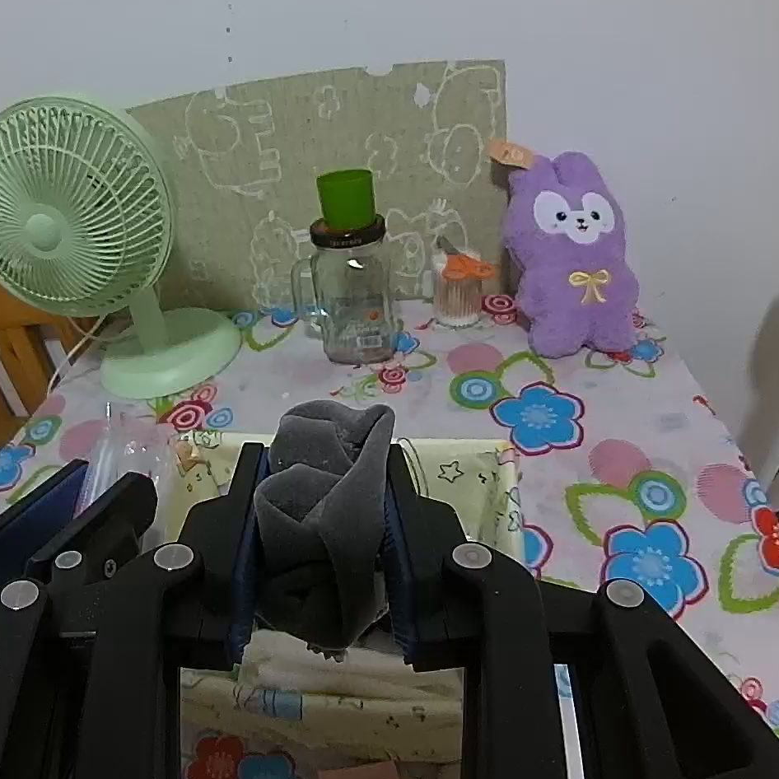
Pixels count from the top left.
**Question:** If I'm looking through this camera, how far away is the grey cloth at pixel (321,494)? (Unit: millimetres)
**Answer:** Somewhere near 97 millimeters.

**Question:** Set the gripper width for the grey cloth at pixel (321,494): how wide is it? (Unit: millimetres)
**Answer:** About 24 millimeters, judging by the image.

